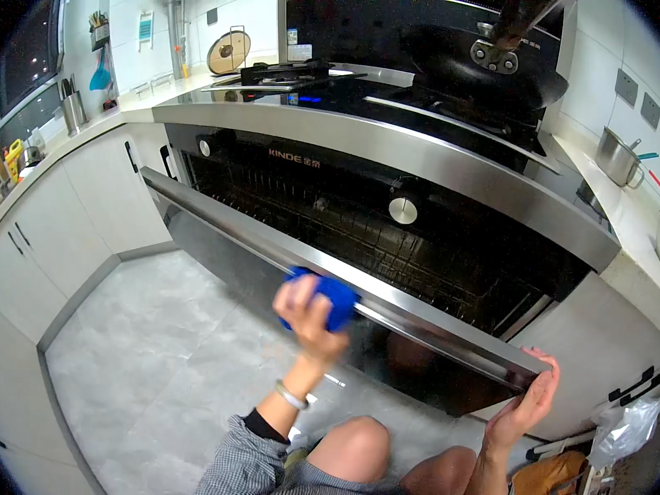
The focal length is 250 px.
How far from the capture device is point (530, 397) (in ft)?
0.578

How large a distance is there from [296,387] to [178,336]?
2.409ft

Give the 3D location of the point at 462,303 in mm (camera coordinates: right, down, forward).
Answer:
(305, 126, 518)

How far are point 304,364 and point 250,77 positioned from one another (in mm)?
598

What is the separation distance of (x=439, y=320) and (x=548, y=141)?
0.588 m

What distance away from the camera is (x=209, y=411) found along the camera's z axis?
2.267 ft

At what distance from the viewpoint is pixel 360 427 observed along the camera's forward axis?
39.1 centimetres

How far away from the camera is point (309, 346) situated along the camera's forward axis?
0.306 metres

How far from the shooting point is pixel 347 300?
0.298m

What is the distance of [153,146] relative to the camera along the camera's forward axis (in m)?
0.712

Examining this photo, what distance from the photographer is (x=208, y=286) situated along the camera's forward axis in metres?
1.011

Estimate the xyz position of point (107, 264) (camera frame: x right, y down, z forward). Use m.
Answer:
(-1.306, 0.077, 1.053)

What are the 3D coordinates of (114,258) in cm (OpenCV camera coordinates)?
(-122.9, 4.3, 105.9)

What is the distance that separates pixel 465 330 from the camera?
0.233 m

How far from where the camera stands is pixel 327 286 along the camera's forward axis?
297 mm

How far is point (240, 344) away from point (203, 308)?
0.740 ft
